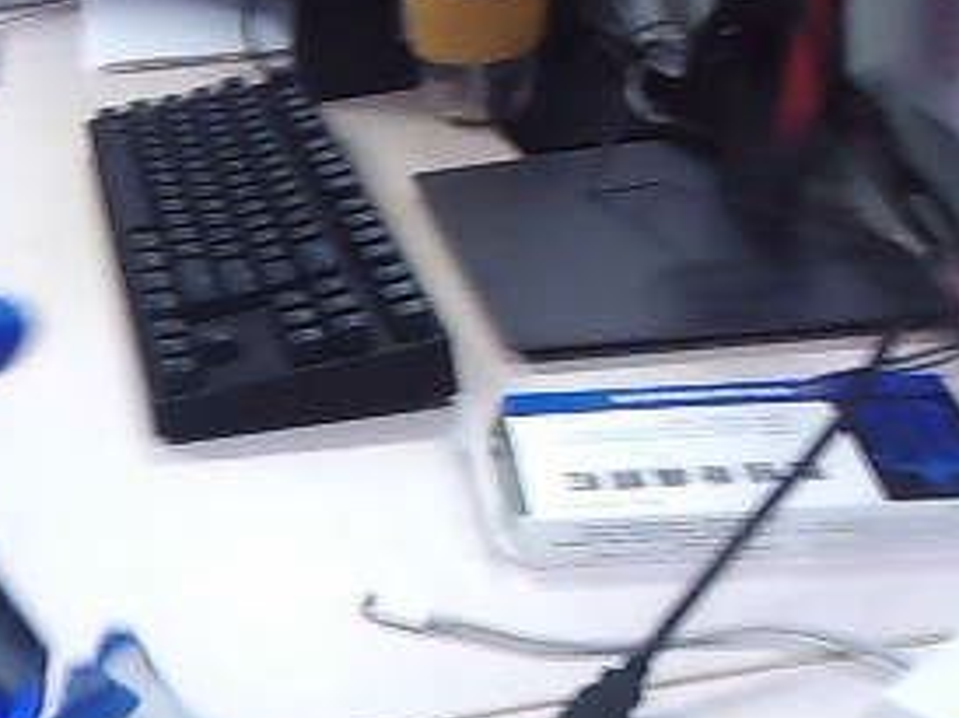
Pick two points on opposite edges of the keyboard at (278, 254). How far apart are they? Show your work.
Real size: about 12.6 cm
Edge pixels: (127, 289), (387, 230)
Size in the image = sqrt((387 - 127)^2 + (289 - 230)^2) = 267 px
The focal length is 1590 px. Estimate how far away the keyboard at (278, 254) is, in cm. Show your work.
Depth = focal length * real size / size in the image = 1590 * 12.6 / 267 = 75.0 cm
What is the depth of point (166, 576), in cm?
60.6
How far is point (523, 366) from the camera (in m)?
0.727
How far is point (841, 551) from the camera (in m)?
0.594
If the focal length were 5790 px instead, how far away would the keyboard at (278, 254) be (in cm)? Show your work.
Depth = focal length * real size / size in the image = 5790 * 12.6 / 267 = 273.2 cm
